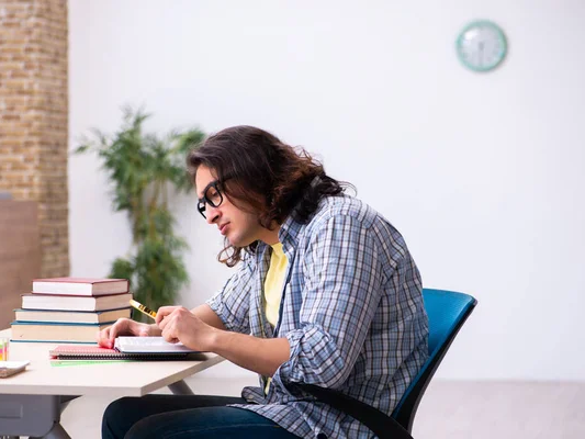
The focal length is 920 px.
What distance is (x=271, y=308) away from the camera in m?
2.46

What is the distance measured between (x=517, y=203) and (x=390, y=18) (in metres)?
1.52

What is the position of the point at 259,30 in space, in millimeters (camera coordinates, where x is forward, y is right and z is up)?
(6359, -229, 1315)

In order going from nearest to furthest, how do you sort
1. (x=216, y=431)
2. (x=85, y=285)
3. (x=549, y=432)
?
(x=216, y=431)
(x=85, y=285)
(x=549, y=432)

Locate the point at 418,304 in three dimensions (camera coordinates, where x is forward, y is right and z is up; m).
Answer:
(2.18, 0.30, -0.20)

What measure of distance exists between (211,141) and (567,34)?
4363 millimetres

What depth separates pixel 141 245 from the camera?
626cm

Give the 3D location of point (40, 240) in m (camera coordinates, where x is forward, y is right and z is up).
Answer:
(6.24, -1.72, -0.15)

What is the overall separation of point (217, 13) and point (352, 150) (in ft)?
4.43

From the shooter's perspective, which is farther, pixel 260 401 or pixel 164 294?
pixel 164 294

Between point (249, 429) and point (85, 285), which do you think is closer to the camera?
point (249, 429)

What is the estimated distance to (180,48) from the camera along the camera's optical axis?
644 cm

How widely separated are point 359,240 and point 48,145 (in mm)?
4690

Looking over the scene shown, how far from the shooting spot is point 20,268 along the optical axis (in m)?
5.91

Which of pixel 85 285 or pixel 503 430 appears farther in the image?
pixel 503 430

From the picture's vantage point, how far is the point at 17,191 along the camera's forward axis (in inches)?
245

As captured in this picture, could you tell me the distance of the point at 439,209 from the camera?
6.20 meters

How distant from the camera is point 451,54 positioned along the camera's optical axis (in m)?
6.16

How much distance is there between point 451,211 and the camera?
619cm

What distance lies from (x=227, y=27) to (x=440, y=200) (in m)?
1.90

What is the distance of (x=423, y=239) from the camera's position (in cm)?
622

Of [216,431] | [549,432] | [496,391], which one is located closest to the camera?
[216,431]

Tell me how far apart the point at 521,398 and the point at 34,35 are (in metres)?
3.97
